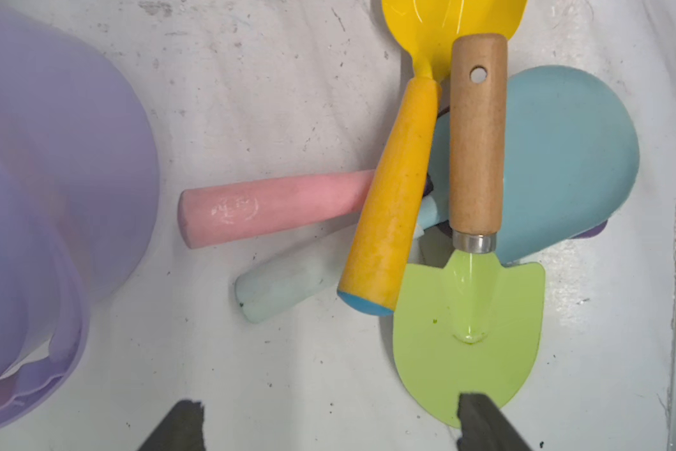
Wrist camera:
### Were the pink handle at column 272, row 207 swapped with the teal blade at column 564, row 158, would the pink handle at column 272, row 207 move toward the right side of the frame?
yes

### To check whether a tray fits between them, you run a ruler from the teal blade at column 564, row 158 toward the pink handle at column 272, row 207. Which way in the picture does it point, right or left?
left

